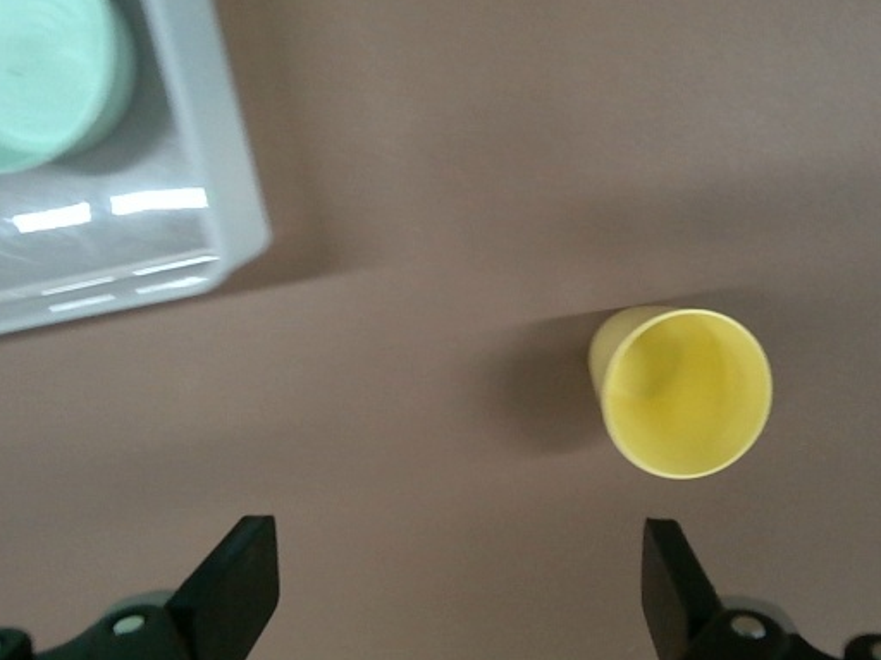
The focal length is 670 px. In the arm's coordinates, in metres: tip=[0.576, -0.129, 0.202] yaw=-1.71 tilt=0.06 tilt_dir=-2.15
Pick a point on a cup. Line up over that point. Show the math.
Cup: pixel (680, 389)
Spot straight below the gripper: (461, 380)
Gap right in the image ~ 0.120 m
Gap up in the image ~ -0.005 m
Image right, in the arm's axes = (cos(yaw), sin(yaw)) = (cos(-1.71), sin(-1.71)) = (-0.139, -0.990)
Image up, in the arm's axes = (-sin(yaw), cos(yaw)) = (0.990, -0.139)
Move = gap right * image right + gap up * image up = 0.120 * (-0.139, -0.990) + (-0.005) * (0.990, -0.139) = (-0.022, -0.118) m
Target = tip + move = (0.576, -0.129) + (-0.022, -0.118) = (0.554, -0.247) m
Length of the move = sqrt((-0.022)**2 + (-0.118)**2) = 0.120 m
Lined up already (within 0.02 m)? 0.120 >= 0.02, so no
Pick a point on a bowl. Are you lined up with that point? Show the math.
Bowl: pixel (24, 54)
Spot straight below the gripper: (461, 380)
Gap right in the image ~ -0.214 m
Gap up in the image ~ 0.175 m
Image right, in the arm's axes = (cos(yaw), sin(yaw)) = (cos(-1.71), sin(-1.71)) = (-0.139, -0.990)
Image up, in the arm's axes = (-sin(yaw), cos(yaw)) = (0.990, -0.139)
Move = gap right * image right + gap up * image up = -0.214 * (-0.139, -0.990) + 0.175 * (0.990, -0.139) = (0.203, 0.188) m
Target = tip + move = (0.576, -0.129) + (0.203, 0.188) = (0.779, 0.059) m
Length of the move = sqrt(0.203**2 + 0.188**2) = 0.277 m
Lined up (within 0.02 m)? 0.277 >= 0.02, so no
